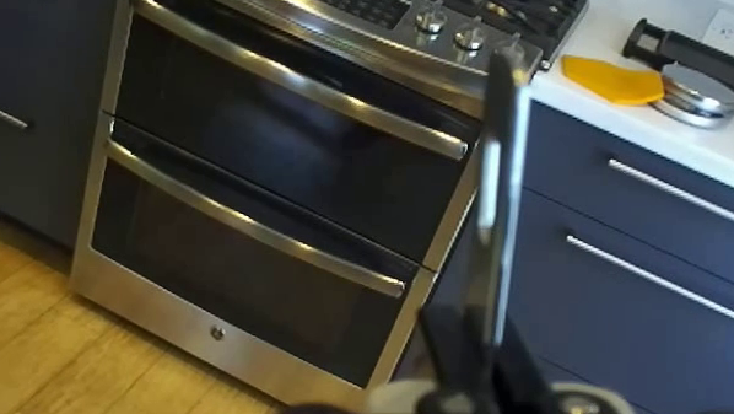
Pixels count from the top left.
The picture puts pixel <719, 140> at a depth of 1.55 m.
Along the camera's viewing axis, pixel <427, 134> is 1.61 m out.
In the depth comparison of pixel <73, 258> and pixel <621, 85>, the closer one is pixel <621, 85>.
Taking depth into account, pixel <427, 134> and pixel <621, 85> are 0.35 m apart.
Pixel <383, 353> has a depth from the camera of 1.86 m.
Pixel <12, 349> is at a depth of 1.91 m.
